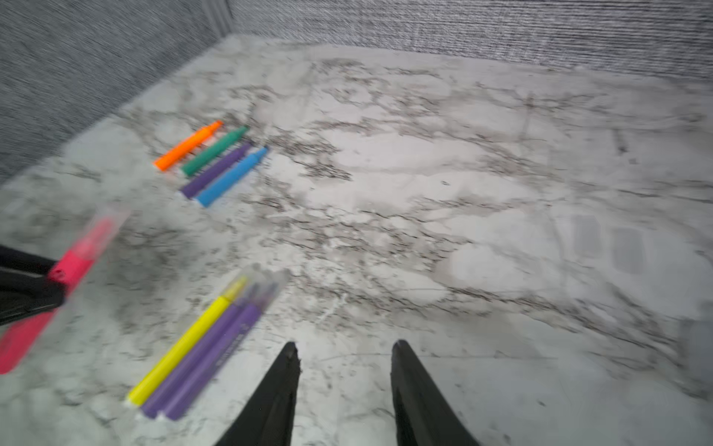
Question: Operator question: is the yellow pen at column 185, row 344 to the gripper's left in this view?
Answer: Yes

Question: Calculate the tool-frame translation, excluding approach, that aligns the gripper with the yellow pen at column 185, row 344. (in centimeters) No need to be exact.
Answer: left by 14, down by 10

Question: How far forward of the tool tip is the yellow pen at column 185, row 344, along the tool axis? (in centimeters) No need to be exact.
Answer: 8

